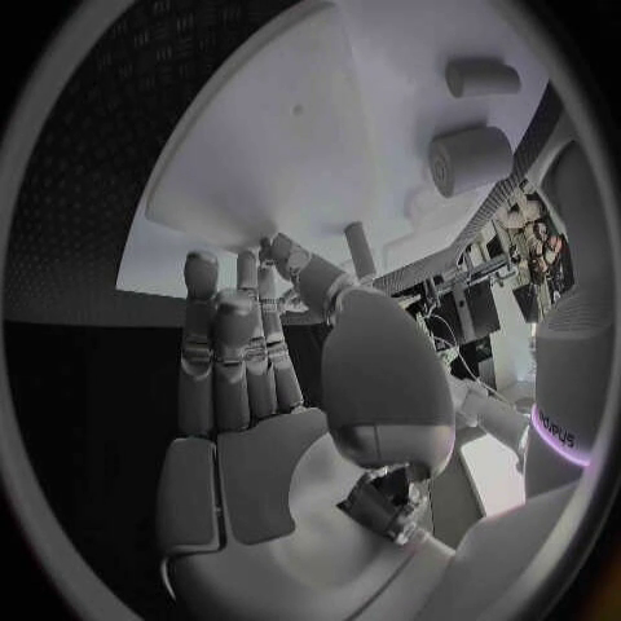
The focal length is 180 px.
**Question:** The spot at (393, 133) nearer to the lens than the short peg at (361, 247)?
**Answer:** yes

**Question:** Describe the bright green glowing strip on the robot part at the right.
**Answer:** The glowing strip on that part is purple, not green.

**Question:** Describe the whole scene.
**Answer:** A grey robotic hand with jointed fingers reaches toward a pale tabletop, seen through a round wide-angle view. Some grey cylinders are on the table, and a cluttered background with equipment and cables appears at the right.

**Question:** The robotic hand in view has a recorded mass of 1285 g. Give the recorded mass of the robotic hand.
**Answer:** 1285 g

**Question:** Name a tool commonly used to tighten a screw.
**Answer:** A screwdriver

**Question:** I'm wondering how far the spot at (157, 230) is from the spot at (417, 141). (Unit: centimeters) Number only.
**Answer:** 17.7

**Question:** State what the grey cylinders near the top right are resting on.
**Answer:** The pale tabletop

